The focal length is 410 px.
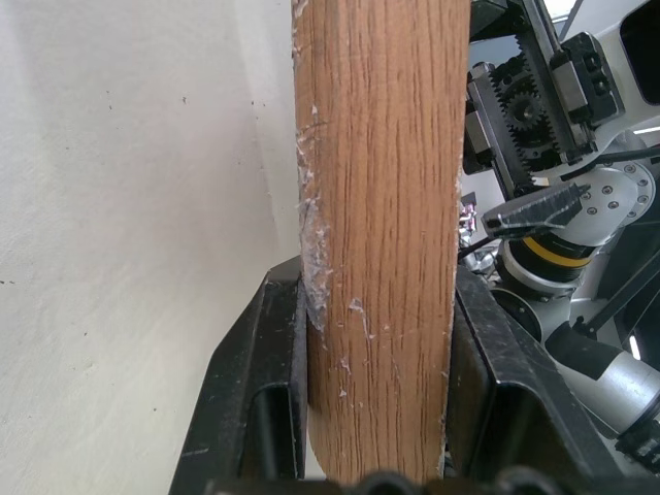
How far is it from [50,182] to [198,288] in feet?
0.220

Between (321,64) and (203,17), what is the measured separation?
0.140m

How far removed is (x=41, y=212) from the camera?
0.337 ft

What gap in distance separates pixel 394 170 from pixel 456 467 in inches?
1.98

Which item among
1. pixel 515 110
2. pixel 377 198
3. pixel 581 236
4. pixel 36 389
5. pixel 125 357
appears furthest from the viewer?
pixel 581 236

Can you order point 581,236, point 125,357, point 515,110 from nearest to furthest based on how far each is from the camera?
point 125,357 → point 515,110 → point 581,236

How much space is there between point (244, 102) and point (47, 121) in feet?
0.350

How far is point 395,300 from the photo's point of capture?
6.7 centimetres

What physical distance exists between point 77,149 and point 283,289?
0.080 meters

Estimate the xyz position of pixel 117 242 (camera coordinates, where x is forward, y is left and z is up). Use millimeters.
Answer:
(124, 65, 2)

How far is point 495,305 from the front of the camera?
7.2cm

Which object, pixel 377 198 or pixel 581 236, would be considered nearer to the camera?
pixel 377 198

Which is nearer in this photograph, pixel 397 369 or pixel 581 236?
pixel 397 369

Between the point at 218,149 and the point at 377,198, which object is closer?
the point at 377,198

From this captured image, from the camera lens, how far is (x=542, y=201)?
134 millimetres

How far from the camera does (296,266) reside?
0.275 feet

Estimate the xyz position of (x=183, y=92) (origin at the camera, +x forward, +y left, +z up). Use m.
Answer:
(0.158, 0.057, 0.061)

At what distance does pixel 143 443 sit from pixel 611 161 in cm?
26.1

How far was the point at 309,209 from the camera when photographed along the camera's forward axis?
0.069 m

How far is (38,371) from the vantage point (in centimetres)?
10.0

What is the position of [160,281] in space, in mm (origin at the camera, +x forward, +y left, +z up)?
(141, 59, -11)

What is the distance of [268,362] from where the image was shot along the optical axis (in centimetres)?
6.2

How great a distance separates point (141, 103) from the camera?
13.8 centimetres
